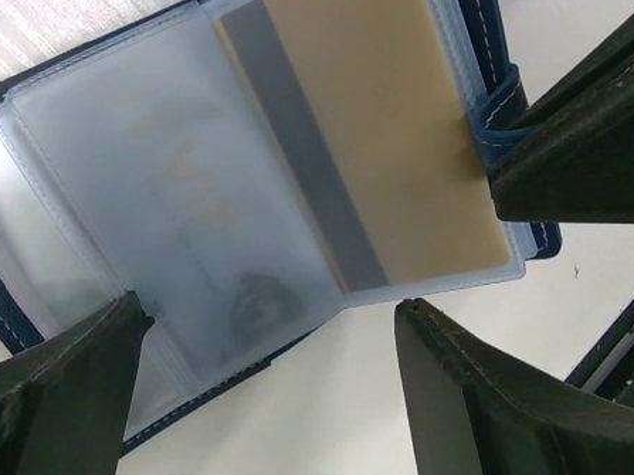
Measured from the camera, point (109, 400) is 117 mm away.
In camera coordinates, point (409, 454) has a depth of 206 mm.
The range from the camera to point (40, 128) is 130 mm.
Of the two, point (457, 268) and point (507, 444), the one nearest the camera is point (507, 444).
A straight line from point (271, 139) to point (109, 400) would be 75 mm long.
